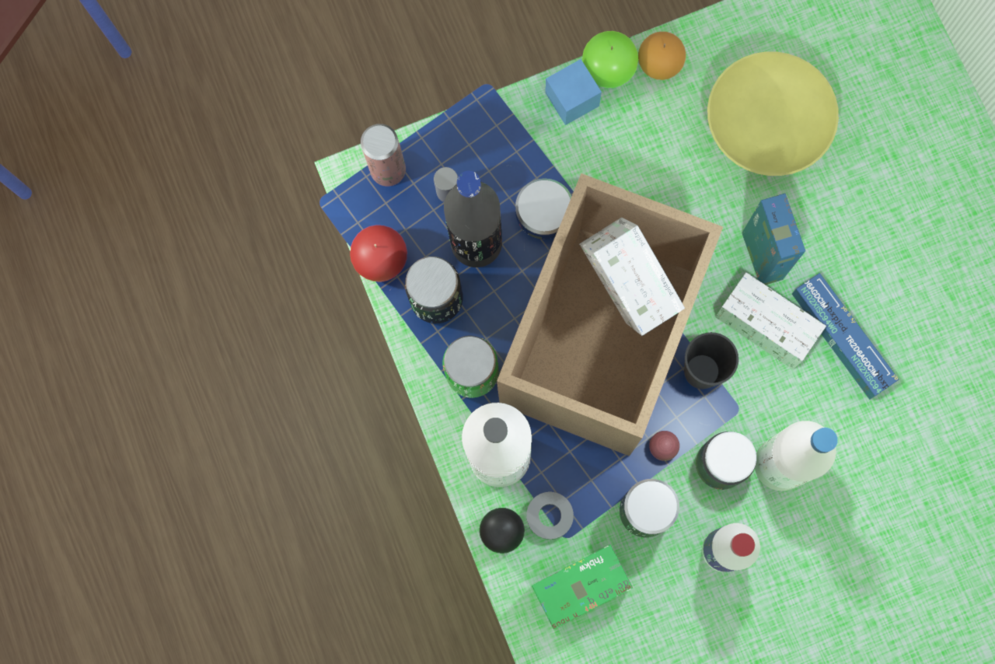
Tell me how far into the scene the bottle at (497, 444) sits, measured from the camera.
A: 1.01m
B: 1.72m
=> B: 1.72m
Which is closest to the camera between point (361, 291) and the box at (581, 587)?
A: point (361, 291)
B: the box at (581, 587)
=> B: the box at (581, 587)
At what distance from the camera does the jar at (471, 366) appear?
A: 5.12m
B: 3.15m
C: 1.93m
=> C: 1.93m
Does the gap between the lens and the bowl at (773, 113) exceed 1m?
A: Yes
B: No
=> A: Yes
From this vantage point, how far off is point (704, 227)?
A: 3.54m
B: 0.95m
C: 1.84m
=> C: 1.84m
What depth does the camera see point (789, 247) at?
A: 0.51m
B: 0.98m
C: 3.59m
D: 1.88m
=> D: 1.88m
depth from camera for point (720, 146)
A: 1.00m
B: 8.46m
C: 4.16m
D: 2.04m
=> D: 2.04m
